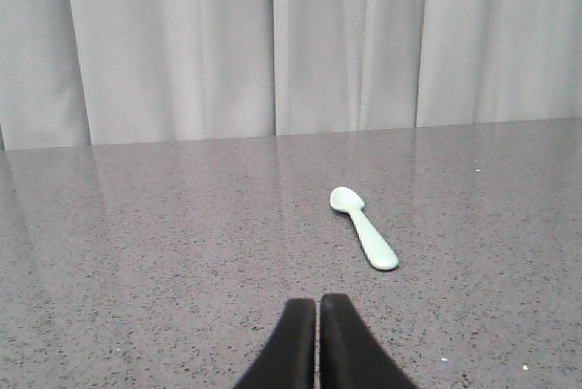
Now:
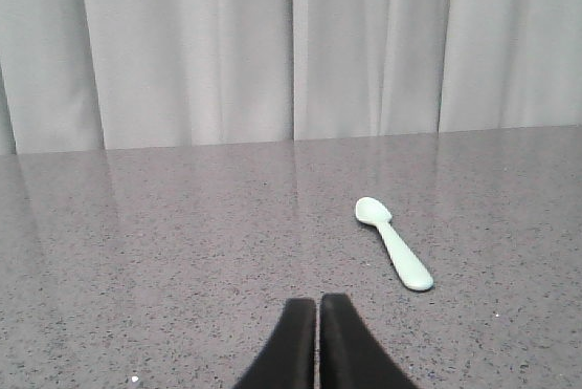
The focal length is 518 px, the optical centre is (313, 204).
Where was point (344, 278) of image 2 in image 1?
[317, 260]
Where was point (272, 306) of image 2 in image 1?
[248, 285]
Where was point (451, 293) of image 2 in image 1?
[414, 271]
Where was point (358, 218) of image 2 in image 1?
[333, 206]
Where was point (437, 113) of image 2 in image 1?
[414, 109]
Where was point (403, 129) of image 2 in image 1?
[381, 124]
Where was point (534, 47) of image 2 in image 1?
[506, 45]
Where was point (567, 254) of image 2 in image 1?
[525, 236]
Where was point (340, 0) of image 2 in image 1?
[319, 0]
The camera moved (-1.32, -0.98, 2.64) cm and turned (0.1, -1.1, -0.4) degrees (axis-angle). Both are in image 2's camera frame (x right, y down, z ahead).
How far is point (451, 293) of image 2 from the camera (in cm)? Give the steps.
Match in image 1: (414, 271)
Lens distortion: small
With the camera's turn undone = (414, 271) rotated by (-0.1, 1.1, 0.4) degrees = (424, 273)
Shift in x = 424 − 451 = -27 px
Pixels from centre = 424 − 313 = 111 px
Depth = (focal length × move right − pixels from centre × move ahead) ÷ shift = (518 × (-1.32) − 111 × 2.64) ÷ (-27) = (-683.76 − 293.04) ÷ (-27) = -976.8 ÷ (-27) = 36.2 cm
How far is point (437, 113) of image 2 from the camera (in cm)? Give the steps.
Match in image 1: (414, 109)
Lens distortion: small
With the camera's turn undone = (414, 109) rotated by (-0.1, 1.1, 0.4) degrees = (425, 110)
Shift in x = 425 − 437 = -12 px
Pixels from centre = 425 − 313 = 112 px
Depth = (focal length × move right − pixels from centre × move ahead) ÷ shift = (518 × (-1.32) − 112 × 2.64) ÷ (-12) = (-683.76 − 295.68) ÷ (-12) = -979.44 ÷ (-12) = 81.6 cm
